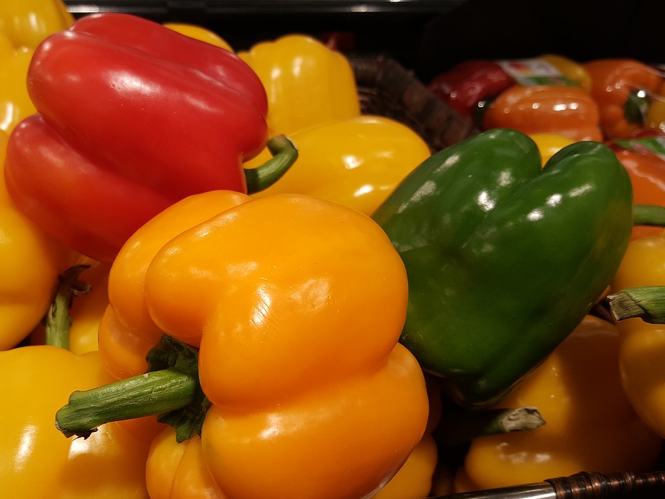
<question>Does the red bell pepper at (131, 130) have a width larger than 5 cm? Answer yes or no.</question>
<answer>Yes</answer>
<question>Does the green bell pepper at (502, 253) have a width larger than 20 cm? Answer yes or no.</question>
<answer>No</answer>
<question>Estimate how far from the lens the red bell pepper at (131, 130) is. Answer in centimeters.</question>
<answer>Depth: 24.0 cm.</answer>
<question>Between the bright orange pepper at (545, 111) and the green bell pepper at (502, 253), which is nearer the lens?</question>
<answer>The green bell pepper is closer.</answer>
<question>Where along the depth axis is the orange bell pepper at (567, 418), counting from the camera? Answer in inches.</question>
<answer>The orange bell pepper at (567, 418) sits about 10.4 in away.</answer>
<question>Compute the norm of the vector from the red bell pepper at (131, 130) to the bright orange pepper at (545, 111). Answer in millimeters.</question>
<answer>It comes to 307 mm.</answer>
